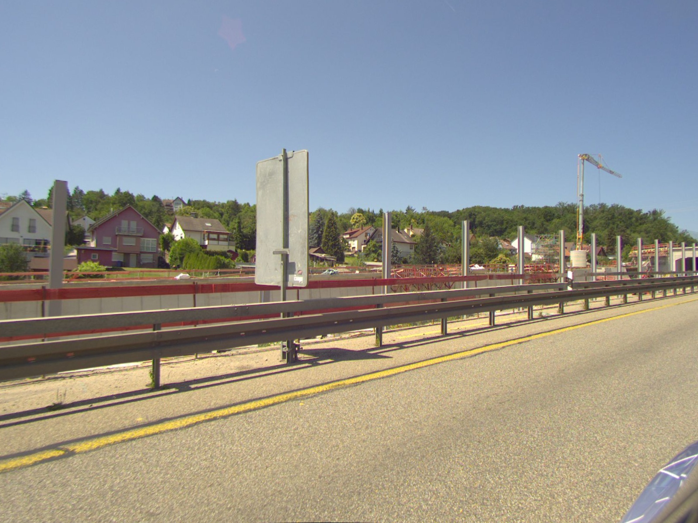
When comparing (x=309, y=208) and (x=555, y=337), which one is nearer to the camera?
(x=309, y=208)

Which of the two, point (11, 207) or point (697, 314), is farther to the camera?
point (11, 207)

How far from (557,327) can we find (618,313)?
427 cm

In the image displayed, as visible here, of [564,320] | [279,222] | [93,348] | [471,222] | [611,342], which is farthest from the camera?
[93,348]

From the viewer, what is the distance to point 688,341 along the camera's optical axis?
847 centimetres

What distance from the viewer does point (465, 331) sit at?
30.9 feet

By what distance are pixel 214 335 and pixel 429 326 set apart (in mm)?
25798

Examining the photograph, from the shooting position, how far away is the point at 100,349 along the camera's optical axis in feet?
89.4

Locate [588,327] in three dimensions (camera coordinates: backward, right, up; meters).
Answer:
(-10.00, 5.32, -1.43)

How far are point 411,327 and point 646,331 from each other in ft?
16.1

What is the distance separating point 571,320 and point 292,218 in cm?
815

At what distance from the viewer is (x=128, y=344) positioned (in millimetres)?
28461

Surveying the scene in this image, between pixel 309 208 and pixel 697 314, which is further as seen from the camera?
pixel 697 314

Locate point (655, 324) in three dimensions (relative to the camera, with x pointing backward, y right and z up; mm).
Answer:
(-10675, 7230, -1436)

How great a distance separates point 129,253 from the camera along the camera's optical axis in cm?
7217

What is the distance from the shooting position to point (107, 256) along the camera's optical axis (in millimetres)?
59607

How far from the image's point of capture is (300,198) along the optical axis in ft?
21.7

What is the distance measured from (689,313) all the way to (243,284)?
13181mm

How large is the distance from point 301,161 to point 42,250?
73.3 meters

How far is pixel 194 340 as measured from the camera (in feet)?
103

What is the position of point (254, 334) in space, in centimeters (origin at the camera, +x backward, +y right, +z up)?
(-3497, -773, -574)

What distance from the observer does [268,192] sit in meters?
7.12

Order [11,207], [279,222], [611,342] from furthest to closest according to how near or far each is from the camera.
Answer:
[11,207], [611,342], [279,222]
